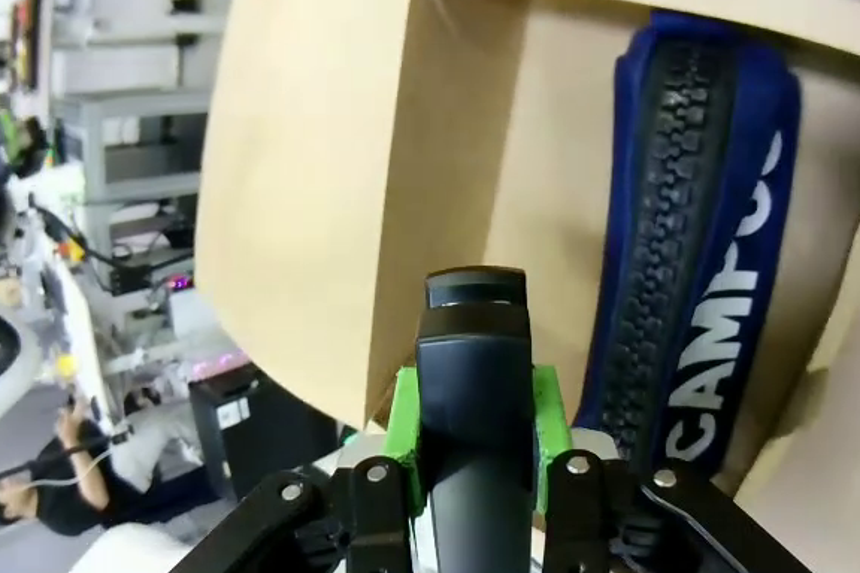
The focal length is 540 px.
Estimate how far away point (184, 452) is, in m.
2.268
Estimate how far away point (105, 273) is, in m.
1.549
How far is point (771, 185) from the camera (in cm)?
18.7
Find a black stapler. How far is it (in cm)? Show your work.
Location: (475, 339)
Edges: (419, 432), (534, 428)
Size in pixels = √((534 - 419)² + (432 - 428)²) = 115 px
Physical size ≈ 2.7 cm
Depth = focal length · physical size / size in pixels = 540 · 2.7 / 115 = 12.7 cm
